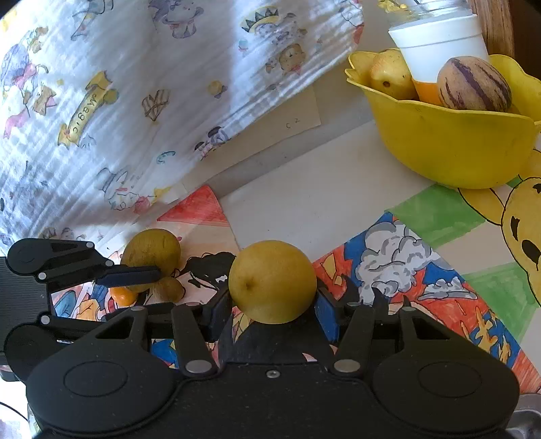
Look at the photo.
**Question:** does pixel x=428, y=341 sit closer to the lens than pixel x=290, y=361 does
Answer yes or no.
**Answer:** yes

**Question:** Along the viewing direction, how far away is pixel x=222, y=133, in cm?
**Answer:** 22.3 cm

**Question:** Give the depth of pixel x=401, y=95 relative to the camera. I need it in cm.
**Answer:** 18.7 cm

**Question:** I need to know: is pixel x=366, y=126 over 20 cm from the camera? Answer yes or no.
**Answer:** yes

**Question:** Depth estimate for pixel x=161, y=144, please. I need it in cm.
**Answer:** 21.0 cm

**Question:** What's the range from the camera to pixel x=446, y=182, in cm?
**Answer:** 17.3 cm

**Question:** Tell me how far it is between pixel x=161, y=144 and pixel x=428, y=341. I need it in cm.
**Answer:** 24.2 cm

